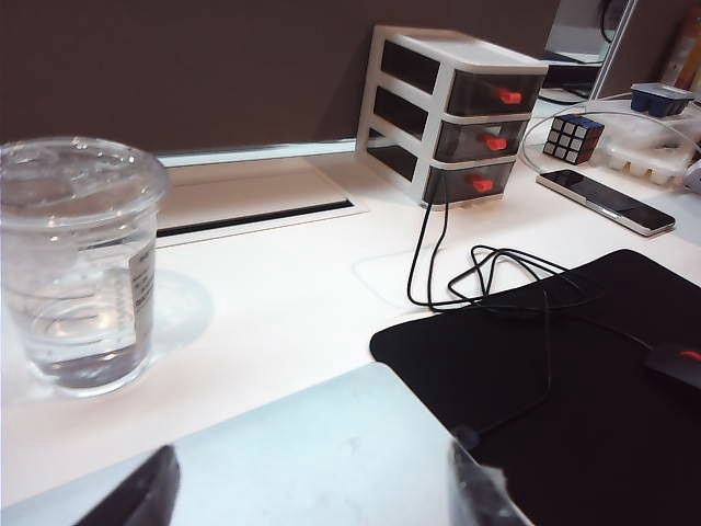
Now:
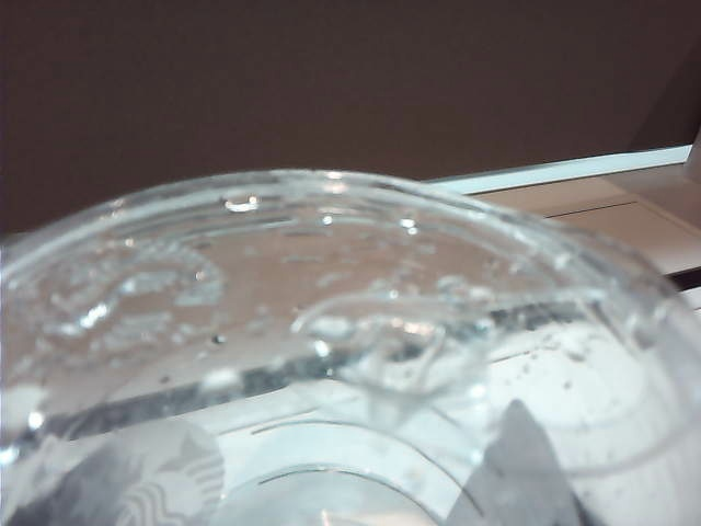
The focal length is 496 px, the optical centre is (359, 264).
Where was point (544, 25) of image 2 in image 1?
[235, 61]
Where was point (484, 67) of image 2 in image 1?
[199, 83]
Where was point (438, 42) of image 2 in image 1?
[163, 67]
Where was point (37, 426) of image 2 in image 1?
out of view
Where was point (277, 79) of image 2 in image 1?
[53, 84]
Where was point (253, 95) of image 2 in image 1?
[37, 93]
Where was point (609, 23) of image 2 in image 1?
[278, 62]
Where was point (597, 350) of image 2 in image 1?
[243, 239]
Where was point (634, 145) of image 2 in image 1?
[317, 137]
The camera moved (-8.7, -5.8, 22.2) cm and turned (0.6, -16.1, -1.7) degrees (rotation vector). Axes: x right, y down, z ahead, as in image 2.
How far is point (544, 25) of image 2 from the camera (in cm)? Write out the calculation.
In image 1: (235, 61)
Lens distortion: small
With the camera's turn undone = (235, 61) rotated by (-0.6, 16.1, 1.7) degrees = (383, 71)
Shift in x = 383 - 544 = -161 px
Pixels from centre = 383 - 359 = 24 px
Depth = (focal length · move right - pixels from centre · move ahead) / shift = (496 · (-8.7) - 24 · 22.2) / (-161) = (-4315.2 - 532.8) / (-161) = -4848 / (-161) = 30.1 cm
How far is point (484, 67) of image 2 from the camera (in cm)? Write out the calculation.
In image 1: (199, 83)
Lens distortion: small
With the camera's turn undone = (199, 83) rotated by (-0.6, 16.1, 1.7) degrees = (349, 95)
Shift in x = 349 - 484 = -135 px
Pixels from centre = 349 - 359 = -10 px
Depth = (focal length · move right - pixels from centre · move ahead) / shift = (496 · (-8.7) - (-10) · 22.2) / (-135) = (-4315.2 - (-222)) / (-135) = -4093.2 / (-135) = 30.3 cm
